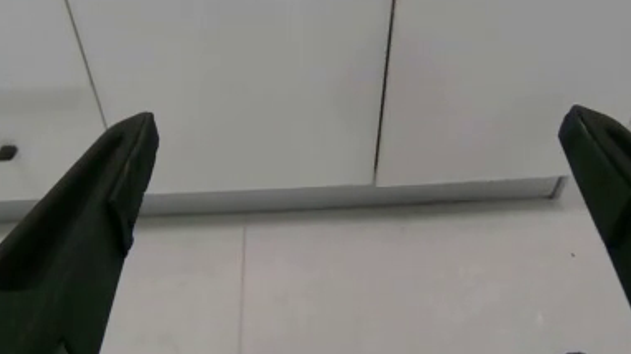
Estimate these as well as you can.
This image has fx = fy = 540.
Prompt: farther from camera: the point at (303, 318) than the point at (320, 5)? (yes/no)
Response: Yes

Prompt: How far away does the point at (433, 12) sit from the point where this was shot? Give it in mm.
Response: 668 mm

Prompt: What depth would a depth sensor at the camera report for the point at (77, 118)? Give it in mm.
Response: 748 mm

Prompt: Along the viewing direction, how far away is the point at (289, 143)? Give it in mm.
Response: 803 mm

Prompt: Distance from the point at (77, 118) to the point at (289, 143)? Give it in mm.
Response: 295 mm

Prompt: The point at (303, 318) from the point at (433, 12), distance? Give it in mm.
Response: 474 mm

